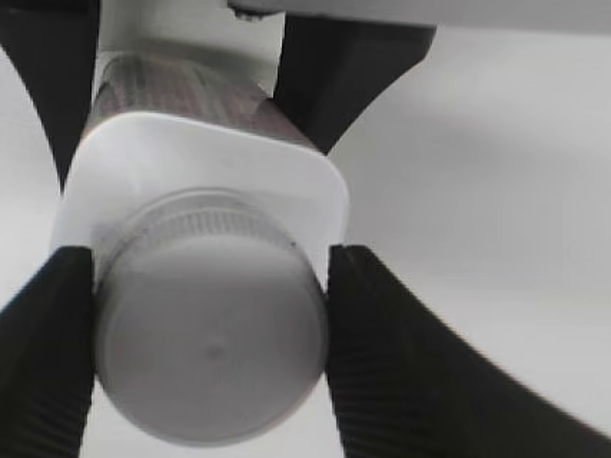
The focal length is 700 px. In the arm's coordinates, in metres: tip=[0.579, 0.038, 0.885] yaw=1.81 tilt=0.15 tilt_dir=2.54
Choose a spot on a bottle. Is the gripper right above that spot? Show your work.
Bottle: at (173, 146)
Where the gripper would land: (212, 303)
Error right in the picture: about -0.005 m
Error up in the picture: about 0.024 m
Picture right, in the arm's axes = (cos(yaw), sin(yaw)) = (cos(1.81), sin(1.81)) = (-0.237, 0.972)
Picture up, in the arm's axes = (-sin(yaw), cos(yaw)) = (-0.972, -0.237)
Move = error right * picture right + error up * picture up = -0.005 * (-0.237, 0.972) + 0.024 * (-0.972, -0.237) = (-0.022, -0.011) m
Target = tip + move = (0.579, 0.038) + (-0.022, -0.011) = (0.557, 0.027) m
Distance to move = sqrt((-0.022)^2 + (-0.011)^2) = 0.025 m
Lined up (within 0.02 m)? 0.025 >= 0.02, so no
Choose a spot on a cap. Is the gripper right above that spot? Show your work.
Cap: at (209, 332)
Where the gripper would land: (212, 303)
Error right in the picture: about -0.002 m
Error up in the picture: about 0.003 m
Picture right, in the arm's axes = (cos(yaw), sin(yaw)) = (cos(1.81), sin(1.81)) = (-0.237, 0.972)
Picture up, in the arm's axes = (-sin(yaw), cos(yaw)) = (-0.972, -0.237)
Move = error right * picture right + error up * picture up = -0.002 * (-0.237, 0.972) + 0.003 * (-0.972, -0.237) = (-0.002, -0.003) m
Target = tip + move = (0.579, 0.038) + (-0.002, -0.003) = (0.577, 0.035) m
Distance to move = sqrt((-0.002)^2 + (-0.003)^2) = 0.004 m
Lined up (within 0.02 m)? 0.004 < 0.02, so yes
